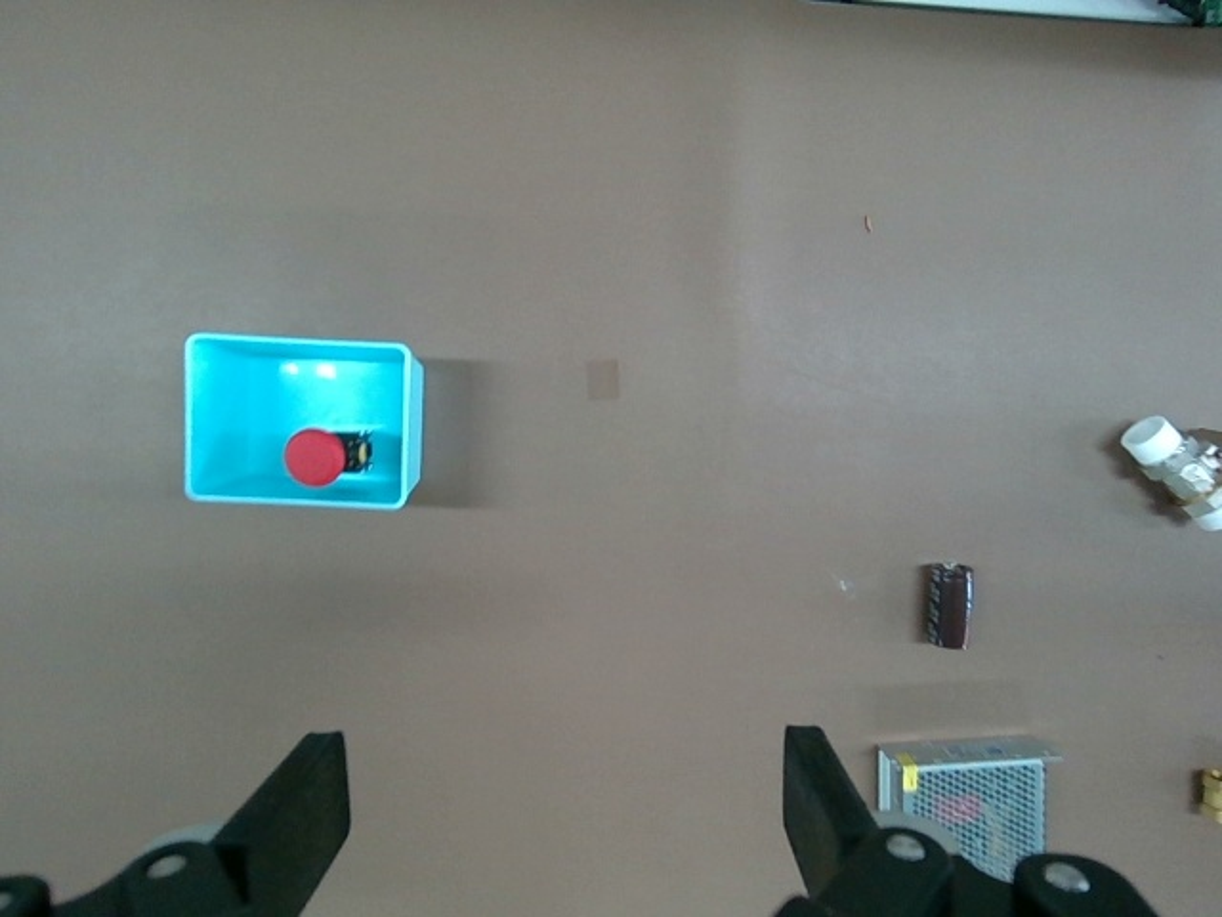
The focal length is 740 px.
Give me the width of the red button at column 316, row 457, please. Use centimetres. 3.7 cm
